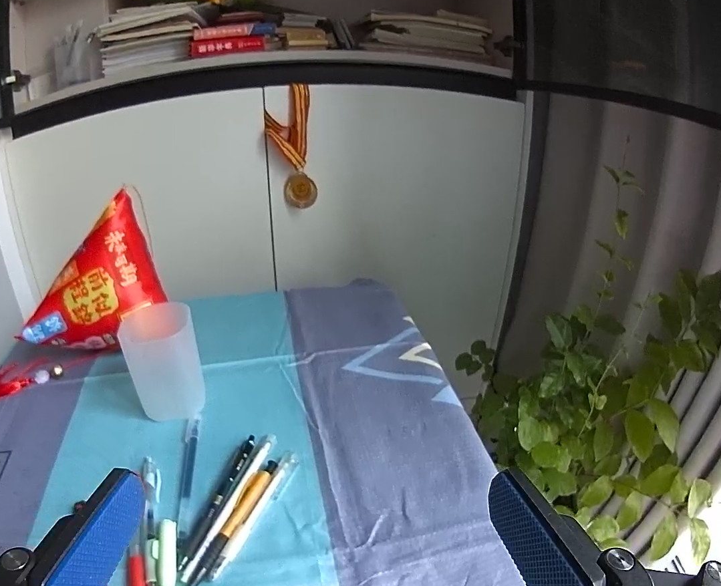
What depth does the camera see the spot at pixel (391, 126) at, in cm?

72.4 centimetres

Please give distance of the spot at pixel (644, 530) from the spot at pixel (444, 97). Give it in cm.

88.3 centimetres

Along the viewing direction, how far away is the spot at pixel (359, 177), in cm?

75.5 centimetres

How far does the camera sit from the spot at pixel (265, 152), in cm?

69.4 centimetres

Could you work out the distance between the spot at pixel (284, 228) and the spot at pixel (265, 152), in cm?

14.9 centimetres

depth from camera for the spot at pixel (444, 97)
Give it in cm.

71.7 centimetres

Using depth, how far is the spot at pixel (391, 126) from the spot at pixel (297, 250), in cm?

29.9 centimetres

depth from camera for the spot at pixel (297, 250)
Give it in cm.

78.9 centimetres

